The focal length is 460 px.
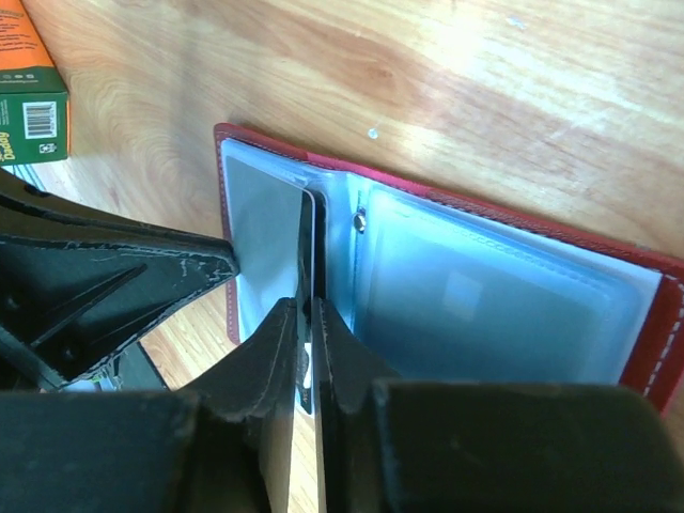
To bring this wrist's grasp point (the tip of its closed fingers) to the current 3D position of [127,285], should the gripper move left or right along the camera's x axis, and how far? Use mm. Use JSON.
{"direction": "left", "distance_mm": 65}

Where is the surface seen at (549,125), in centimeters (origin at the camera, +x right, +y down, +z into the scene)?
(4.1, -2.6, 9.4)

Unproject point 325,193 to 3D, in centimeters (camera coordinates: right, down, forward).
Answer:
(-0.5, -1.9, 13.6)

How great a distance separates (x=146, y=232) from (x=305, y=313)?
0.074 m

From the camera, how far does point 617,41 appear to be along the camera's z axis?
8.3 cm

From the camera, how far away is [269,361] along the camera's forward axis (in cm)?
9.1

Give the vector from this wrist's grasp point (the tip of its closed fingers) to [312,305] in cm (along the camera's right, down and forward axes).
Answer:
(0.9, -0.2, -0.7)

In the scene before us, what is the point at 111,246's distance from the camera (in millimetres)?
159

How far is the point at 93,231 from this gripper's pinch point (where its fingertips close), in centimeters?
7.8

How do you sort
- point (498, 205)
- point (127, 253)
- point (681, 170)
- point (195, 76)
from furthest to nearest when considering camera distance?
point (195, 76) > point (127, 253) > point (498, 205) > point (681, 170)

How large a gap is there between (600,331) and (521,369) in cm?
2.0

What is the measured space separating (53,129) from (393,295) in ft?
1.134

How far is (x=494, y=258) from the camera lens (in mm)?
107

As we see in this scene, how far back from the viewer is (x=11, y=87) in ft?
1.012

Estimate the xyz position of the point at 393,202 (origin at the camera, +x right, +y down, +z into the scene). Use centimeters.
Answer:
(1.3, -1.4, 12.3)

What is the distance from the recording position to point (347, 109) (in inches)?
5.19

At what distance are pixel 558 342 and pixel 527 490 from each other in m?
0.078

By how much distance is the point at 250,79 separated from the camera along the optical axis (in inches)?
6.36

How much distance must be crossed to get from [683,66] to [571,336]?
5.2cm

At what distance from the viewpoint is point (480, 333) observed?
0.373 feet

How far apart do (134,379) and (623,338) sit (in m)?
0.380

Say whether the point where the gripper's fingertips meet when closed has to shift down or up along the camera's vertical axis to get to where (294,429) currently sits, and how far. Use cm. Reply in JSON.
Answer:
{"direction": "down", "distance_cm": 6.0}

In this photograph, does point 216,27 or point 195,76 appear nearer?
point 216,27

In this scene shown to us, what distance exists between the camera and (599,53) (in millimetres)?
85

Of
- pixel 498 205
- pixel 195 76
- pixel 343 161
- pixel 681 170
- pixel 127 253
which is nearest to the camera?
pixel 681 170

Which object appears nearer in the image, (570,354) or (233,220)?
(570,354)
